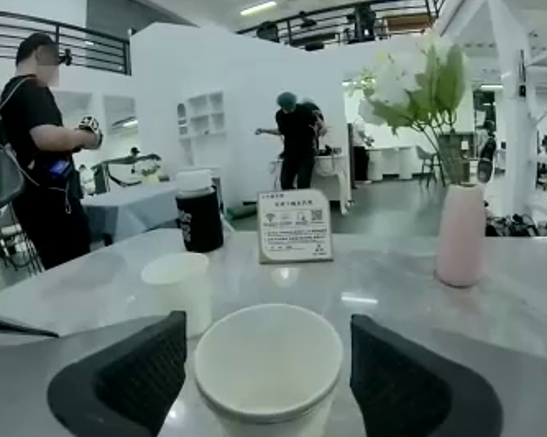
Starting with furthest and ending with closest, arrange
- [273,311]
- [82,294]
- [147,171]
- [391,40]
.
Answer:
[391,40]
[147,171]
[82,294]
[273,311]

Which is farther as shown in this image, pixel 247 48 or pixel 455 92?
pixel 247 48

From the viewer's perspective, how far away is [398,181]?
4.767 metres

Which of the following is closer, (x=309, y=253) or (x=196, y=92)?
(x=309, y=253)

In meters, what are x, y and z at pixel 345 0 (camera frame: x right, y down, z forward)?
(1.727, -4.937, 4.375)

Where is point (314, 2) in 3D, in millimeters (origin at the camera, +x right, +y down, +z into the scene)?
(1029, -5044, 4584)

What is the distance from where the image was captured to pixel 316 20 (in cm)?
396.3

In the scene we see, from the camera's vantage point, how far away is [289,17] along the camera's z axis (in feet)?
13.291

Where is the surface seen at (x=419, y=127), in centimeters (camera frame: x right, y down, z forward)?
(17.6, -10.6, 26.2)

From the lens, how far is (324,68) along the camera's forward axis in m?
3.020

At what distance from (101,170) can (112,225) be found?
2833 mm

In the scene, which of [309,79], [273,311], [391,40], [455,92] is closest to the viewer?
[273,311]

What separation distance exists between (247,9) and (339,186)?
5.364 metres

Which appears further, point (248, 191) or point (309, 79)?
point (248, 191)

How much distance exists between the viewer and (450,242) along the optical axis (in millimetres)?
270

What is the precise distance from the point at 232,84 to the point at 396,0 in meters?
3.509

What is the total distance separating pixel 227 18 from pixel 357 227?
20.211 feet

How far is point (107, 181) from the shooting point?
3.101m

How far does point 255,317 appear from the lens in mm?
146

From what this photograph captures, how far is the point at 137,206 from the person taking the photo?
1110 millimetres

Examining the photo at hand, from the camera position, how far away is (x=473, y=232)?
250 millimetres

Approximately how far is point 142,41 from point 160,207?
13.653ft

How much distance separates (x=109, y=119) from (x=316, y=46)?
13.766 ft
